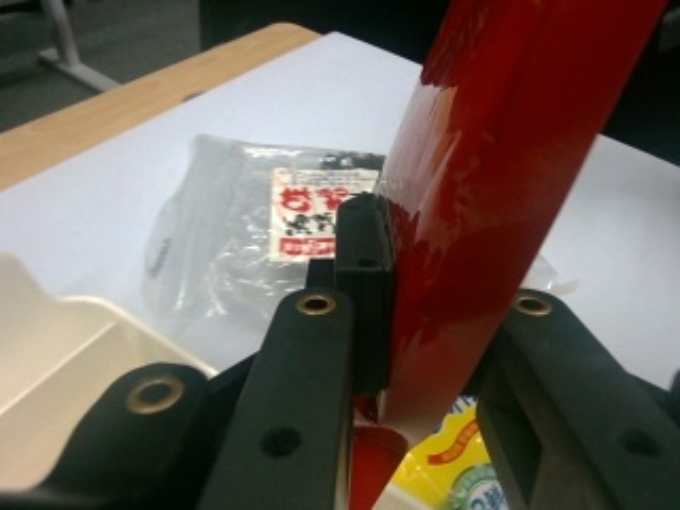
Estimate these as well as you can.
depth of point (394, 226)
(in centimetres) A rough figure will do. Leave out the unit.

9

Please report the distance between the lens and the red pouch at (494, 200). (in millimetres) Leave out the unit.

56

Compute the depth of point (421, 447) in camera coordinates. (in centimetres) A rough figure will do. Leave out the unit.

23

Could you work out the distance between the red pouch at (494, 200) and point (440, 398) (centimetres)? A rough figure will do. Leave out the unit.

4

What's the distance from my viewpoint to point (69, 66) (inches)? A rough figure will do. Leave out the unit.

65

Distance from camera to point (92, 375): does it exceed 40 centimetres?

No.

